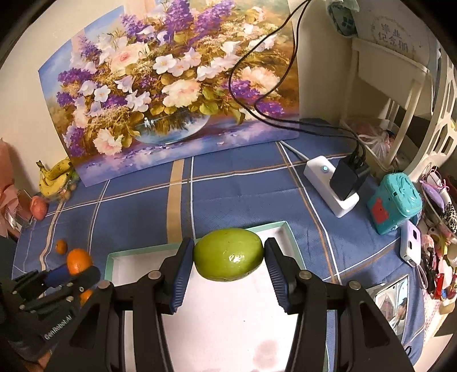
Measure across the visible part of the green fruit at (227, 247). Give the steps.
Actual size ≈ 3.4 cm
Edge pixels: (225, 228), (232, 281)
Apparent size = √((232 − 225)² + (281 − 228)²) = 53 px
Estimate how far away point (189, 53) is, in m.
0.234
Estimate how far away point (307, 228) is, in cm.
24.6
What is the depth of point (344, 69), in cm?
29.1
